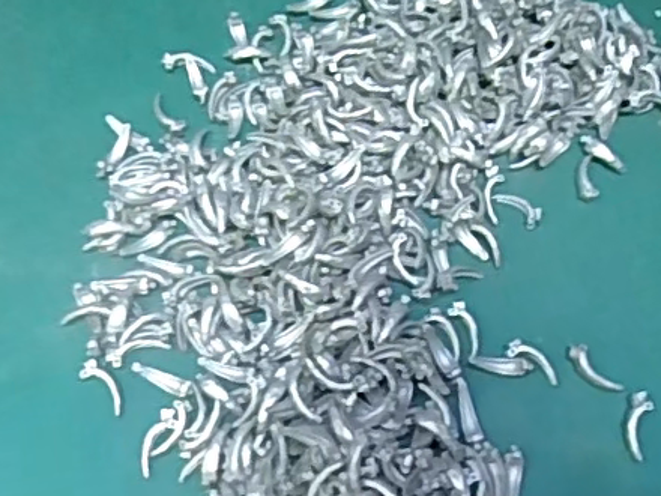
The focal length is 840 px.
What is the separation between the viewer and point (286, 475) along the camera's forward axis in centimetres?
25.9

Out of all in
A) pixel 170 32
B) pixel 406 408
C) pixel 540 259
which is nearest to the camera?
pixel 406 408

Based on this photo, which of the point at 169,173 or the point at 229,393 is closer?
the point at 229,393

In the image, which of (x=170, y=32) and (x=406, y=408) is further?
(x=170, y=32)

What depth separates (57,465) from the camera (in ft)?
0.885

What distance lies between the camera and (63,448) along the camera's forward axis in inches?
10.70

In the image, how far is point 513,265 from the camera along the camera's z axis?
29.8 cm

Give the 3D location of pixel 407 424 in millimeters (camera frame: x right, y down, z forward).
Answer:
(25, 56, 267)

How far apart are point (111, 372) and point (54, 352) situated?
0.023 m

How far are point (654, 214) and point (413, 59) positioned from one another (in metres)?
0.108

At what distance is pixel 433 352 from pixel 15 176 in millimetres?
165

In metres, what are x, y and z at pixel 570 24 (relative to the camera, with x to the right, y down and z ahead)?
(0.095, -0.089, 0.332)

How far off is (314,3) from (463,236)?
119mm

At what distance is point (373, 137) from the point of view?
0.310 metres

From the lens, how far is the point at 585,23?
33.3cm

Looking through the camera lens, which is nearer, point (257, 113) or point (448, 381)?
point (448, 381)

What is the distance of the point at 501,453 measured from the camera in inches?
10.58

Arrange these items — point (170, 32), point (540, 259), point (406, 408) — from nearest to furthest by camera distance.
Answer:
point (406, 408), point (540, 259), point (170, 32)

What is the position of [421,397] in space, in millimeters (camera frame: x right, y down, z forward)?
(30, 49, 272)

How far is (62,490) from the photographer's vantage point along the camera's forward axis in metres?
0.267

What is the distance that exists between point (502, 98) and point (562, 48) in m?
0.034

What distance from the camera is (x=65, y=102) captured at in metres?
0.324

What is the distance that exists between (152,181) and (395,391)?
0.116 metres
